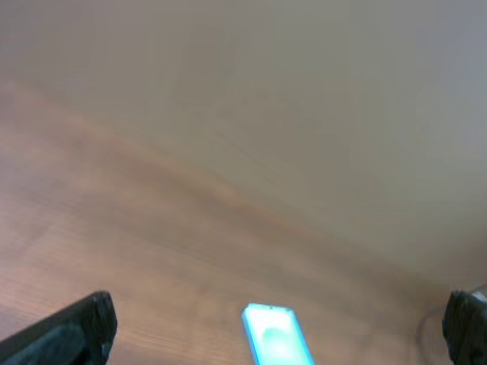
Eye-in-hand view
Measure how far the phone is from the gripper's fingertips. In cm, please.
29.8

